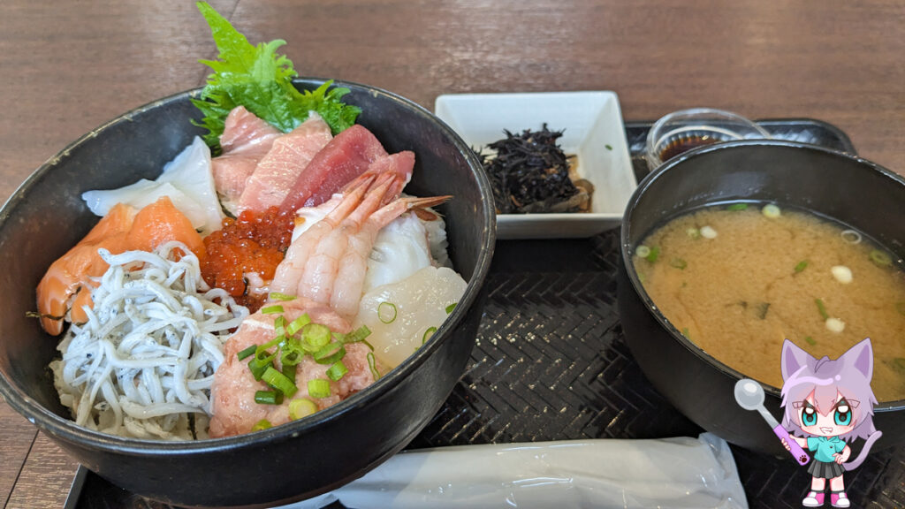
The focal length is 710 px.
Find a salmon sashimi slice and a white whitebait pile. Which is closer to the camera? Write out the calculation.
Salmon sashimi slice: at (115, 242), depth ≈ 26.4 cm
White whitebait pile: at (147, 347), depth ≈ 23.8 cm
Depths: 23.8 < 26.4
Closer to the camera: white whitebait pile
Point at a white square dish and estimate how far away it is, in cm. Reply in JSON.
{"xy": [577, 139], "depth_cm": 41.4}
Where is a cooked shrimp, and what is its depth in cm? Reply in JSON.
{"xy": [345, 242], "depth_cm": 25.5}
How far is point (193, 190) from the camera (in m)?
0.29
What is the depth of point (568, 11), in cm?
48.1
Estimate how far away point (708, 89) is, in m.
0.42
